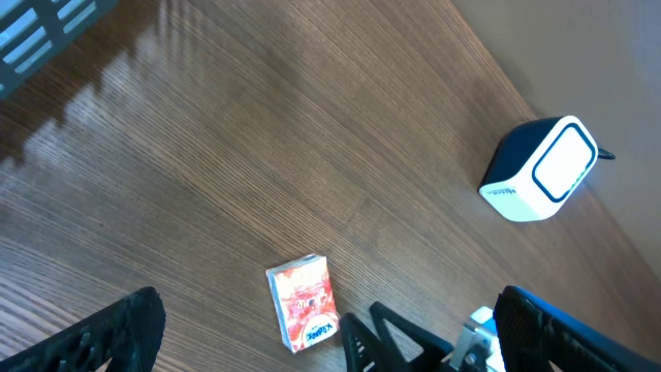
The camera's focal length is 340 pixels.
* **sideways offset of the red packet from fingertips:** left: 2.7 cm
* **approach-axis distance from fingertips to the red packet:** 15.5 cm
